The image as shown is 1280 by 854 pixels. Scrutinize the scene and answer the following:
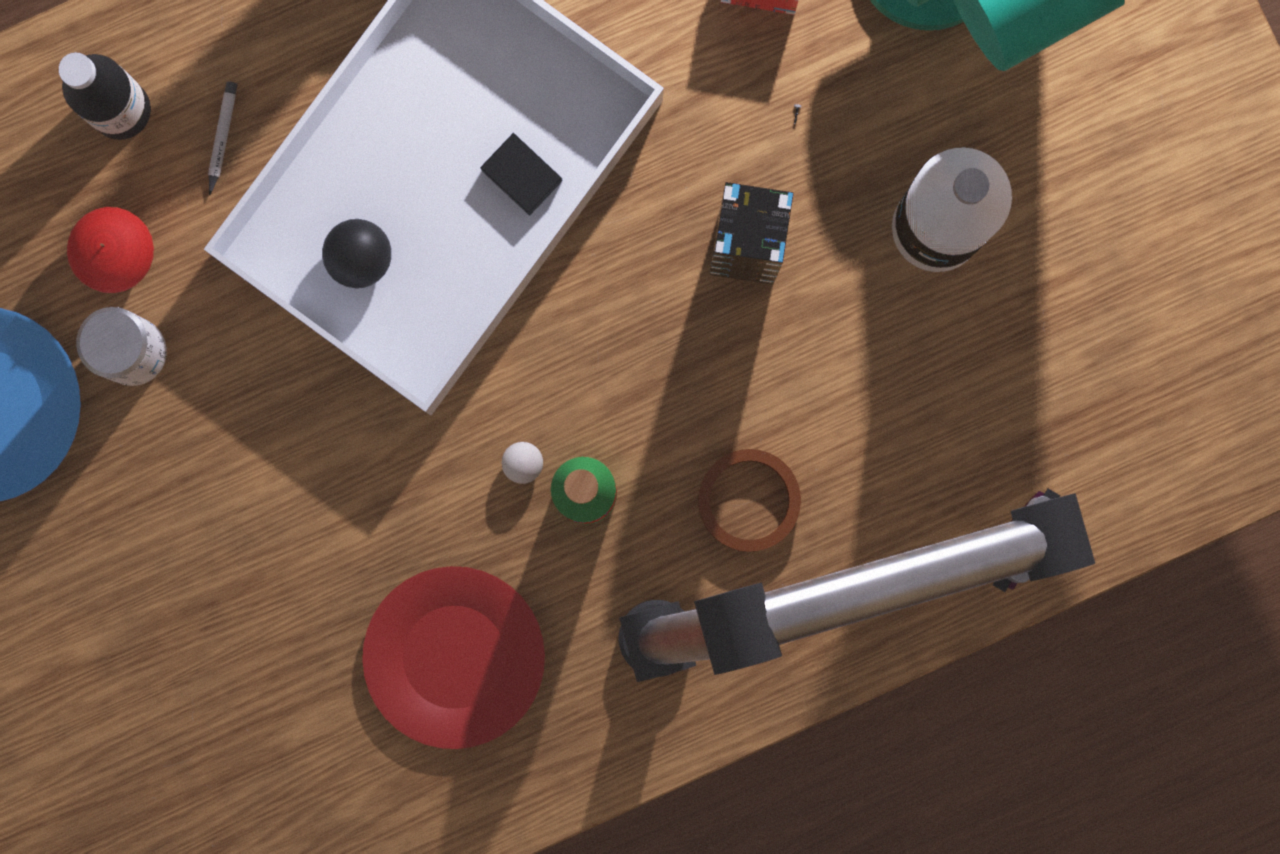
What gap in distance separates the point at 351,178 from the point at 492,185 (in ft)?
0.449

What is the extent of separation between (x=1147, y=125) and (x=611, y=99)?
0.521 meters

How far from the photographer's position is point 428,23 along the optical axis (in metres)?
2.941

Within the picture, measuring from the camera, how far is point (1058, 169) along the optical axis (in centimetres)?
293.6

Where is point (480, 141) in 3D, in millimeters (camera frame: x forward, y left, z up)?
(2935, 155, 277)

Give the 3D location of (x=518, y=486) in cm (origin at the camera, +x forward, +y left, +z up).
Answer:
(292.1, 11.7, -5.7)

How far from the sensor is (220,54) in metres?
2.943

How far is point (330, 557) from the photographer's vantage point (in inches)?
114.89

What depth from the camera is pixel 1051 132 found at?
2.938 meters

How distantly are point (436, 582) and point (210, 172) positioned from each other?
0.453 metres

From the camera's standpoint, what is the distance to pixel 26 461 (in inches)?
114.69

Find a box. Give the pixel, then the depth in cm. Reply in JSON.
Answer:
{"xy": [521, 174], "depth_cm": 290.7}

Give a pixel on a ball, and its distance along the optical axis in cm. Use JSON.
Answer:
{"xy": [356, 253], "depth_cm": 286.3}

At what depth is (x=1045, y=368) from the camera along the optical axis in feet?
9.601

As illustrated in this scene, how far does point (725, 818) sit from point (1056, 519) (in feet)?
4.561

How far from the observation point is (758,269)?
9.228 ft
